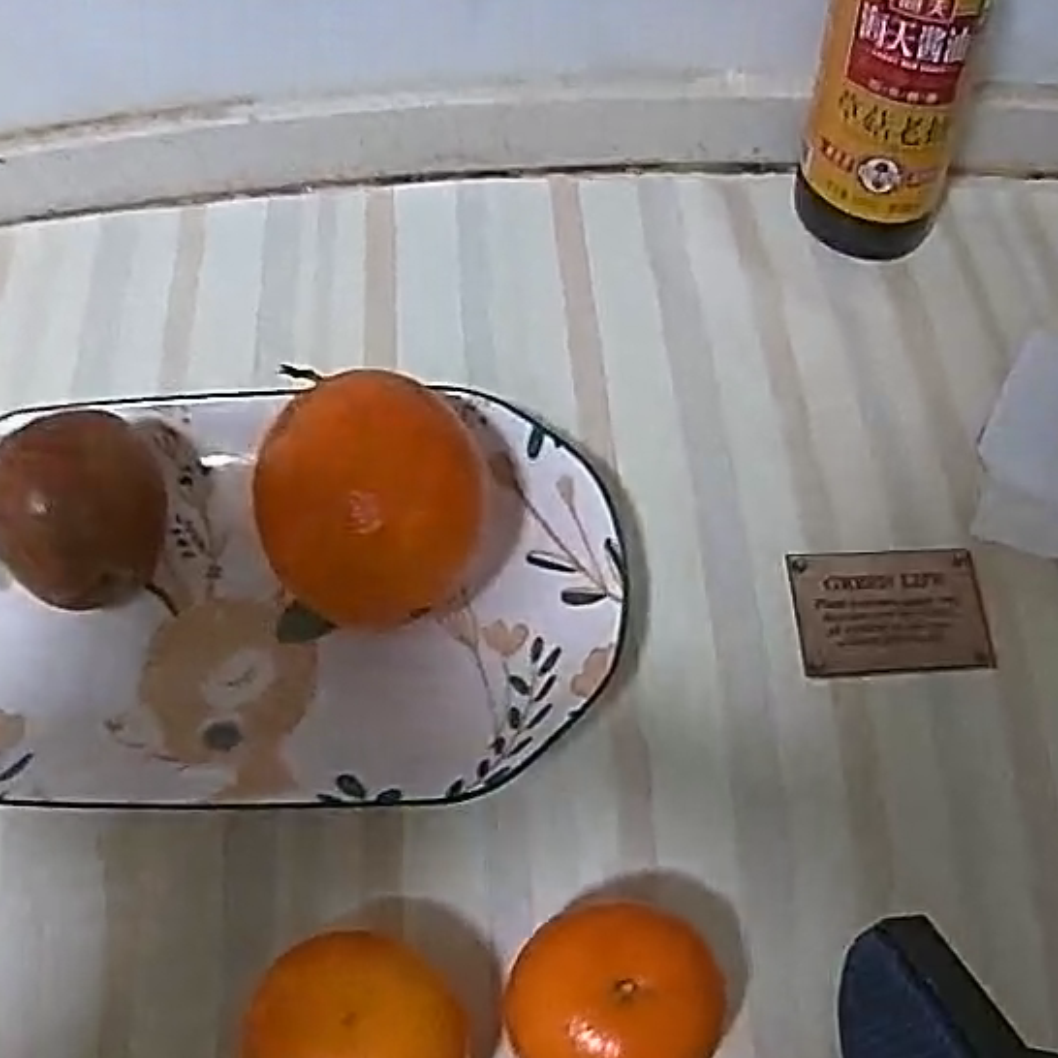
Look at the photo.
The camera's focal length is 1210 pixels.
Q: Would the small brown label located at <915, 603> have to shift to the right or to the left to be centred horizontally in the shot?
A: left
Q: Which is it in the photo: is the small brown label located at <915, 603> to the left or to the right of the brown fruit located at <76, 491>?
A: right
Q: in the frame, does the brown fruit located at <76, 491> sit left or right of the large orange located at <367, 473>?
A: left
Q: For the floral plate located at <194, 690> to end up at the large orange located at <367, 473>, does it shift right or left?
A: right
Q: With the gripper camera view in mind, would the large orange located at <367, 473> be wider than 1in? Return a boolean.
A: true
